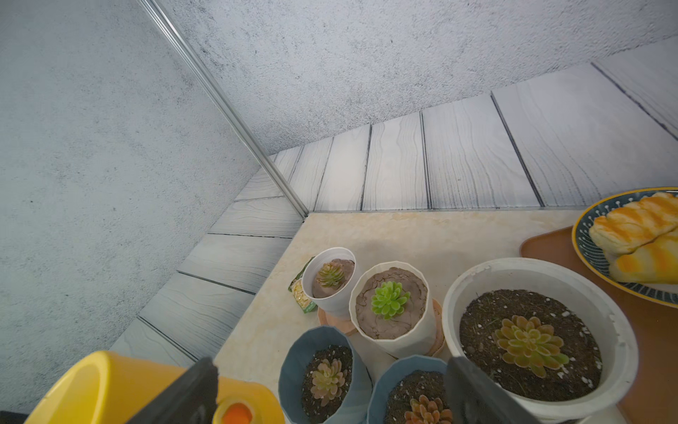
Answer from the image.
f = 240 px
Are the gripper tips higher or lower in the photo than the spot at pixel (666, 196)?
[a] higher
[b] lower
b
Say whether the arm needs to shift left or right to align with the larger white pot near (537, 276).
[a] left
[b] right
b
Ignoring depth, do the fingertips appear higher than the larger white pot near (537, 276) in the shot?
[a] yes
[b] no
b
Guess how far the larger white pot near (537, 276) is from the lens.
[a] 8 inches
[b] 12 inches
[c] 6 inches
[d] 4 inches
b
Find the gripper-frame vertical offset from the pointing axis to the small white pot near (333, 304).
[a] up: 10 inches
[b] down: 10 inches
b
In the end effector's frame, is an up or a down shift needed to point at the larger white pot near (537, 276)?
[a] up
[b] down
b
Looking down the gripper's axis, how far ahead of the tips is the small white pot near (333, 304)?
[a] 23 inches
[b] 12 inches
b
